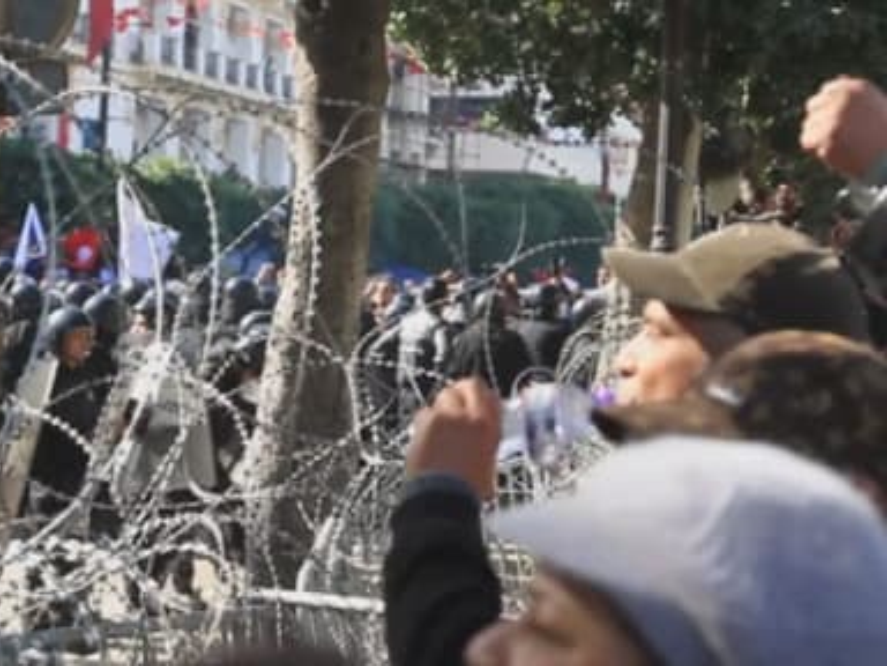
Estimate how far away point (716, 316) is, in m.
4.524
